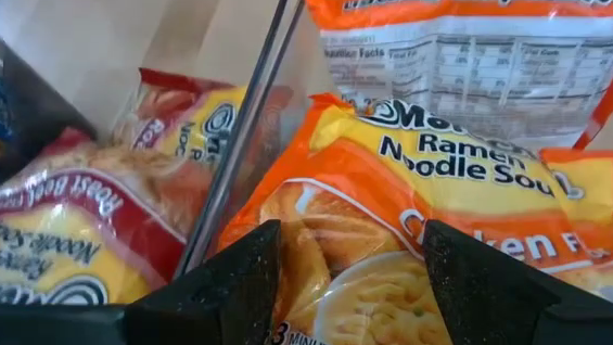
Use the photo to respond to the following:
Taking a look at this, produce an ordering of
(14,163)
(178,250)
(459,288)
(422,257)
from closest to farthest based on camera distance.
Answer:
(459,288) < (422,257) < (178,250) < (14,163)

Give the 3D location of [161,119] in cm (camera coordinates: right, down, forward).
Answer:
(-8.2, -3.0, 20.2)

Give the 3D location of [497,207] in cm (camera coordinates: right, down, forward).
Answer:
(6.1, 1.1, 10.9)

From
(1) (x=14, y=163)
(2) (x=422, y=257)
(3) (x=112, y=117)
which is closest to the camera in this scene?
(2) (x=422, y=257)

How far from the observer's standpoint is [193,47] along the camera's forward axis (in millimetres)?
290

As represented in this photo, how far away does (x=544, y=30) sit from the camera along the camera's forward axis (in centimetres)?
12.1

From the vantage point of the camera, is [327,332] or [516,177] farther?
[516,177]

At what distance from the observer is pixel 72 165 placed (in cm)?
15.9

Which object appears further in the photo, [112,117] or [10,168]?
[112,117]

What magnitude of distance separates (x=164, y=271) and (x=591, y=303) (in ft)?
0.40

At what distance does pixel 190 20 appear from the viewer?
0.996 ft

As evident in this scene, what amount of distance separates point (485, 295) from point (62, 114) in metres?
0.27

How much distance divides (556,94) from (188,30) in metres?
0.27

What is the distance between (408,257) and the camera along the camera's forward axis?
0.338 ft

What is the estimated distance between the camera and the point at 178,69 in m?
0.28

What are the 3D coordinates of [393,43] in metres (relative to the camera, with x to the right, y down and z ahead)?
(0.033, -0.049, 0.133)

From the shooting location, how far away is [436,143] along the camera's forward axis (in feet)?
0.40

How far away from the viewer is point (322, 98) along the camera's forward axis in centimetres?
14.3

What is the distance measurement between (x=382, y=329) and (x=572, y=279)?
0.06 m

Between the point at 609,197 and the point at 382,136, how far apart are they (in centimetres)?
8.0

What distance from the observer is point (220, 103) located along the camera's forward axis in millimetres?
195

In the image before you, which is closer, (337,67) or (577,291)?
(577,291)

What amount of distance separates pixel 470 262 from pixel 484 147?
59 millimetres
